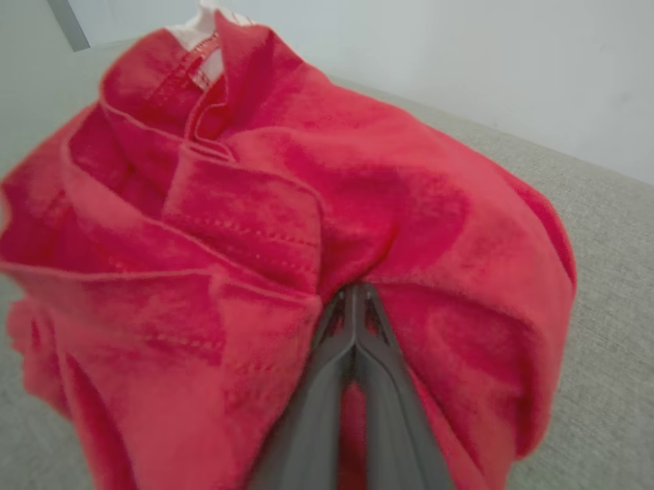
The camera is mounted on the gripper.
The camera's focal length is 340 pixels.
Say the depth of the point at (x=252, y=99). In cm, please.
12.1 centimeters
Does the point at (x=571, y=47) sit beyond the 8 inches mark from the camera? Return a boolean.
true
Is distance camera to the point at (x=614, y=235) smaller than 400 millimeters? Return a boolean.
true
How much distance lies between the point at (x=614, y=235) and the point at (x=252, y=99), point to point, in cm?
18.2 centimeters
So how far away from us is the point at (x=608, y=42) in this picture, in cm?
26.8 centimeters
